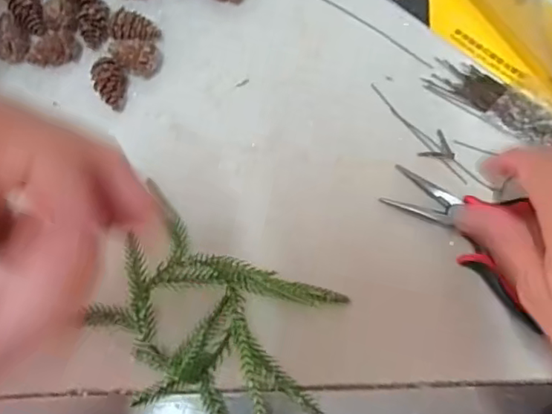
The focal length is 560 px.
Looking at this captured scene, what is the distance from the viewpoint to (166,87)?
37.1 cm

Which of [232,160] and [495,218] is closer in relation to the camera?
[495,218]

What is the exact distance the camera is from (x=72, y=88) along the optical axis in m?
0.37

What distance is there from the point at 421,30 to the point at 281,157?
140 mm

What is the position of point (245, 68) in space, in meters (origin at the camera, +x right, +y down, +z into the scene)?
(-0.021, -0.097, 0.383)

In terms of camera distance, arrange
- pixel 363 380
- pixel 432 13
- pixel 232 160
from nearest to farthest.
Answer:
1. pixel 363 380
2. pixel 232 160
3. pixel 432 13

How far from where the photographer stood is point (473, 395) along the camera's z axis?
32.3 centimetres

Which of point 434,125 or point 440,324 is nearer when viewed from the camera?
point 440,324

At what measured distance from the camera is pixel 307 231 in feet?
1.14

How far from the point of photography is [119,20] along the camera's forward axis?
360 millimetres

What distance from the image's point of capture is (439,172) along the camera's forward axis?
36.0 centimetres

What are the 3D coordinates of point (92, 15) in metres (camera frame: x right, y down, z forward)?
(-0.126, -0.132, 0.364)

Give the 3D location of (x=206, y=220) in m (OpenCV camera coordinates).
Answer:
(-0.043, 0.008, 0.343)

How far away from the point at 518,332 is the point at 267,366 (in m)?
0.14

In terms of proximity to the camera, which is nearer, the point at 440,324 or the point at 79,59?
the point at 440,324

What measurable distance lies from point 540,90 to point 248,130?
19.4cm

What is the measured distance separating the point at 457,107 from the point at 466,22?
2.73 inches

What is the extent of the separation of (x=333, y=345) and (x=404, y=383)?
42 mm

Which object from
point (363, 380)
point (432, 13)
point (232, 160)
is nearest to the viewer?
point (363, 380)

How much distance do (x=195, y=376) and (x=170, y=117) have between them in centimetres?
16.4

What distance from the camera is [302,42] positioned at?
39.4 cm

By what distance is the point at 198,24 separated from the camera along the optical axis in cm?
39.2

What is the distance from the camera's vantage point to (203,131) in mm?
364
